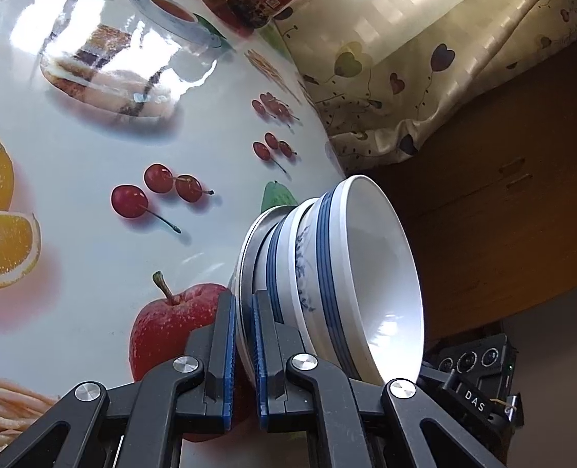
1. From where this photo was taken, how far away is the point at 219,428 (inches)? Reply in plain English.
Its depth is about 2.7 in.
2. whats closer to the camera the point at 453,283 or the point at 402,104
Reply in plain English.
Closer: the point at 402,104
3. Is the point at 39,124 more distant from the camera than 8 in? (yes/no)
No
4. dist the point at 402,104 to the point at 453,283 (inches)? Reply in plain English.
~22.8 in
